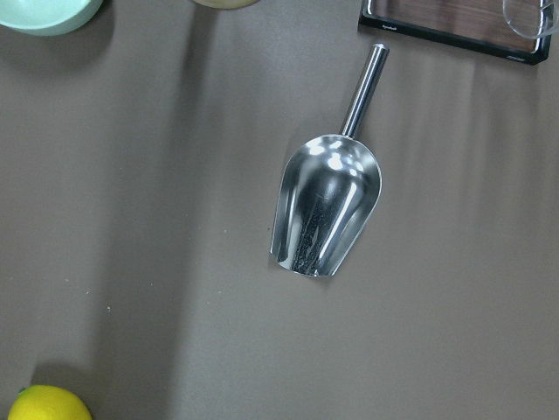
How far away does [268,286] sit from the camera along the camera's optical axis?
42.6 centimetres

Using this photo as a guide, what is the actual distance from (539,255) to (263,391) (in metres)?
0.34

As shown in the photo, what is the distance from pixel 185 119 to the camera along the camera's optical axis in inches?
16.74

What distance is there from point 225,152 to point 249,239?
9.5cm

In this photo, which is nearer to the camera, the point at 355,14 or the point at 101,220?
the point at 101,220

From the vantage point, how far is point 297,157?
0.40 m

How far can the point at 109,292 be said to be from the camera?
414mm

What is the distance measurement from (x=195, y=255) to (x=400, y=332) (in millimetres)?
235

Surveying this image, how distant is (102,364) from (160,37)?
0.34 metres

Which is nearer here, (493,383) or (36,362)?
(36,362)

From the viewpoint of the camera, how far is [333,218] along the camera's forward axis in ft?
1.34

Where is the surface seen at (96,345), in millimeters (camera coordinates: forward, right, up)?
(411, -188, -139)

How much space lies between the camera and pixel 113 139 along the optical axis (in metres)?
0.42

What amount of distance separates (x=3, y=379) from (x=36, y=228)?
0.15 m

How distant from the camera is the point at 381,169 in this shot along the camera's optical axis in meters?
0.44

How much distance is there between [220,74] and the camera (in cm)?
42.9

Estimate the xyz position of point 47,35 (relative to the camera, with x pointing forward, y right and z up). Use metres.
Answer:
(0.385, -0.223, 0.166)

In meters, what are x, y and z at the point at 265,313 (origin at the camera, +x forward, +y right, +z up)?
(0.425, -0.016, -0.110)

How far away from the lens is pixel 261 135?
431 millimetres

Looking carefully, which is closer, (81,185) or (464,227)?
(81,185)
